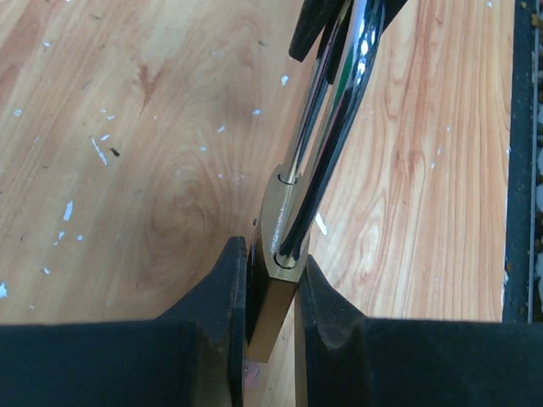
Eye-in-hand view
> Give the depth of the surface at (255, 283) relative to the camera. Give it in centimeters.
about 11.6 cm
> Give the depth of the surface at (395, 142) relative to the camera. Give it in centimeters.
about 21.4 cm
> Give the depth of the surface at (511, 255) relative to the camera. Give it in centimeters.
about 22.4 cm
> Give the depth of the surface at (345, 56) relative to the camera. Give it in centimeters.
about 8.5 cm
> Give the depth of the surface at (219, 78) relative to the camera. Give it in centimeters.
about 20.7 cm
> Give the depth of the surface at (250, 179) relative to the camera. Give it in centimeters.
about 19.2 cm
